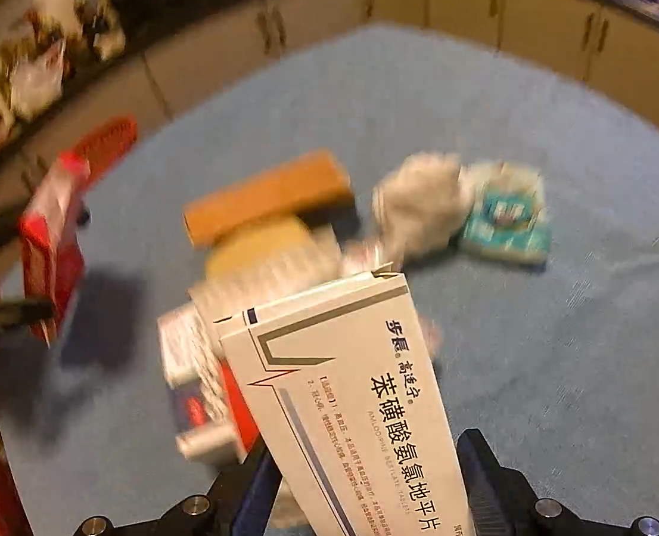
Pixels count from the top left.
What distance separates the surface at (80, 306) from the camera?
[a] 39.9 centimetres [b] 25.6 centimetres [c] 62.1 centimetres [d] 96.9 centimetres
b
What's the camera's distance to the surface at (164, 322)?
[a] 9.8 centimetres [b] 34.5 centimetres [c] 18.4 centimetres [d] 64.8 centimetres
c
distance camera the surface at (471, 278)
[a] 41.8 centimetres [b] 9.9 centimetres [c] 20.3 centimetres
c
Tell me the distance from the camera to the surface at (326, 293).
[a] 6.3 centimetres [b] 9.0 centimetres
b
What's the depth of the surface at (422, 297) in this frame?
[a] 20.1 centimetres [b] 10.9 centimetres [c] 37.1 centimetres [d] 5.9 centimetres
a
Nearer to camera: the surface at (186, 467), or the surface at (384, 164)?
[a] the surface at (186, 467) [b] the surface at (384, 164)
a
Could you work out the distance between the surface at (186, 467) and the surface at (384, 164)?
[a] 50.4 centimetres [b] 35.3 centimetres [c] 17.3 centimetres [d] 24.7 centimetres
d
For the log: distance between the surface at (471, 278) and the surface at (80, 306)?
[a] 50.3 centimetres [b] 29.8 centimetres
b
